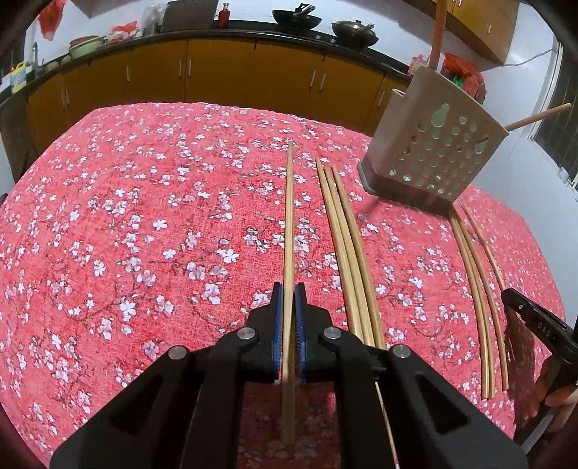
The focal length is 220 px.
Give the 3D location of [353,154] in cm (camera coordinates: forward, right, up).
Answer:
(26.6, 8.3, 10.3)

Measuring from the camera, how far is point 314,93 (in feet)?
3.587

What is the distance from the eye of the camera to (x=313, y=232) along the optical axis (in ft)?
0.547

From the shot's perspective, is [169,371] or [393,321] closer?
[169,371]

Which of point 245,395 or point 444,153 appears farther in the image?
point 444,153

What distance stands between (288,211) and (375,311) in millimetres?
98

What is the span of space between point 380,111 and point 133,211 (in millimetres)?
1458

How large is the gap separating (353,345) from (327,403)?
58mm

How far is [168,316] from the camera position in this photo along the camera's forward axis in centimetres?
10.4

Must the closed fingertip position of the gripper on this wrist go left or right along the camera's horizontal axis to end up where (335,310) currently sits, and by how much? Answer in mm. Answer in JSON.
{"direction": "right", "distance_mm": 30}

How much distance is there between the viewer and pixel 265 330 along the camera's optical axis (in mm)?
79

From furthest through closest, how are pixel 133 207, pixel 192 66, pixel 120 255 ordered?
1. pixel 192 66
2. pixel 133 207
3. pixel 120 255

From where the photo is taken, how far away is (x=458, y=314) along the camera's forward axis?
0.475 ft

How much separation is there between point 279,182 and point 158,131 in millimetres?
169

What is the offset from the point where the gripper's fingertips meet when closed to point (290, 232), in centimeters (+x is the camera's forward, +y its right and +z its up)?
(2.8, 0.2, 3.6)

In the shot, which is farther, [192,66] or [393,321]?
[192,66]

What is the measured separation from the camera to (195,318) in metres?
0.108

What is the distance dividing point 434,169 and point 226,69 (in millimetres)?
1227

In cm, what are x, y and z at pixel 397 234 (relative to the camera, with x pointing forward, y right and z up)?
(18.9, 10.1, 0.0)

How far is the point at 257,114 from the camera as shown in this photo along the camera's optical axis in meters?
0.283

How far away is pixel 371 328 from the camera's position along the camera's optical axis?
0.122 metres

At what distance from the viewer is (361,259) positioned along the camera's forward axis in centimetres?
15.5

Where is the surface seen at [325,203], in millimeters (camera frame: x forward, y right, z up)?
(189, 32, 26)

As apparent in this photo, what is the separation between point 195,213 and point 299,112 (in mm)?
1266

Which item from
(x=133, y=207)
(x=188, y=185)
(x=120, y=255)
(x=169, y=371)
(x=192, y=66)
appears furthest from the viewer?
(x=192, y=66)

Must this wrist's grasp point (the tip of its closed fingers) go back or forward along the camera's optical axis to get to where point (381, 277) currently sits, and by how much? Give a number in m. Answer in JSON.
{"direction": "forward", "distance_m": 0.024}

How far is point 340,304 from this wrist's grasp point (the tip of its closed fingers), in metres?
0.035
